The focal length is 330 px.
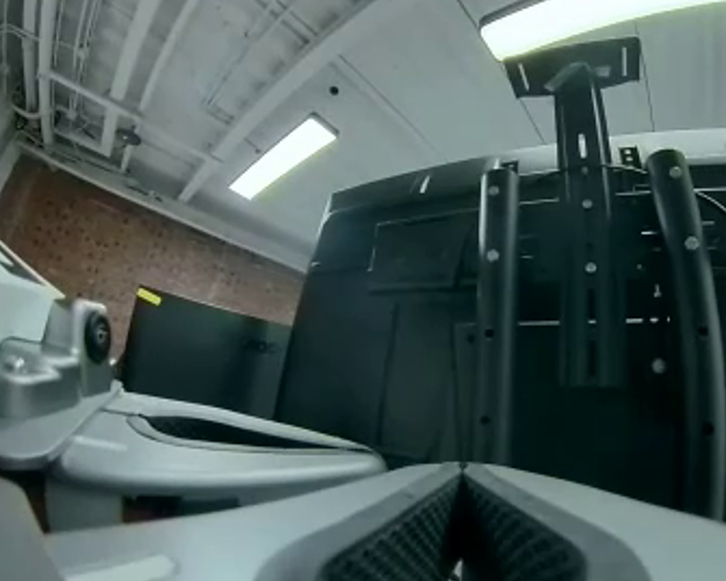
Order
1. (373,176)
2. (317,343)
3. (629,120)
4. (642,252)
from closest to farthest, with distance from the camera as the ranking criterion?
(642,252) < (317,343) < (629,120) < (373,176)

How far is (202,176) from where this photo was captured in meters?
2.80

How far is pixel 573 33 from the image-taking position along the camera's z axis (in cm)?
81.4

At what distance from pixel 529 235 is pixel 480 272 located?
0.10 m

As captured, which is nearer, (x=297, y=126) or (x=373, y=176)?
(x=297, y=126)

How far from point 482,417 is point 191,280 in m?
3.56

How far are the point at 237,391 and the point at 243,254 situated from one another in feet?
10.45

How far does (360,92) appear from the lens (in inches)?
72.39

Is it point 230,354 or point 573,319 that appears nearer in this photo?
point 573,319

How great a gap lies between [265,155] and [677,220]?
2.21m

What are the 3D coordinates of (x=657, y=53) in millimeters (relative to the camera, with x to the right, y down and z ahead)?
(1318, -1234, 967)

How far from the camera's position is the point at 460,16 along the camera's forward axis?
1.24 meters

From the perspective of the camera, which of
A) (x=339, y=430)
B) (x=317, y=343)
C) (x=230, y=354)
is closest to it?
(x=339, y=430)

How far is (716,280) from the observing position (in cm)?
21.4

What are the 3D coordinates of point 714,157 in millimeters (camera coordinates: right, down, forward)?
(533, -234, 304)

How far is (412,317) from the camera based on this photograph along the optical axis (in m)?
0.52

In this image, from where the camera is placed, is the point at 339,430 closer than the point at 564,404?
No

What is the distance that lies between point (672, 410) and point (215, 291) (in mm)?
3743

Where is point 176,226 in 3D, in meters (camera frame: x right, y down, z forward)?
(-1.893, -0.636, 3.291)

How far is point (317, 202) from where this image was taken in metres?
3.11

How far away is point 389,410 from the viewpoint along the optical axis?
486 millimetres

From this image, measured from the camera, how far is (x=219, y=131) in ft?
7.82

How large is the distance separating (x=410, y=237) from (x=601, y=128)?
321 millimetres
